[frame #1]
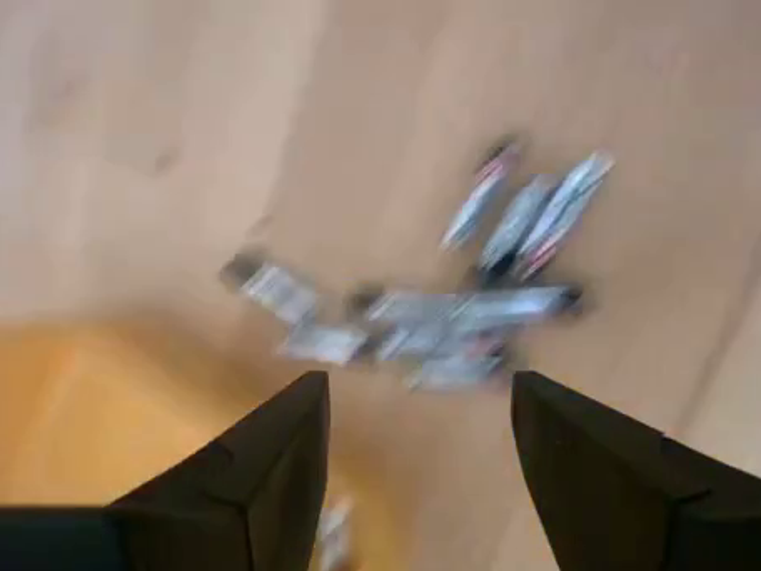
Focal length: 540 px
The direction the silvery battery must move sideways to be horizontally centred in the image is right.
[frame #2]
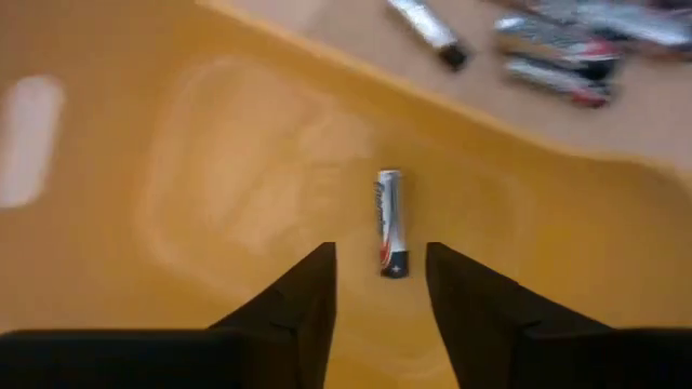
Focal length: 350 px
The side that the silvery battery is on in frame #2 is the right.
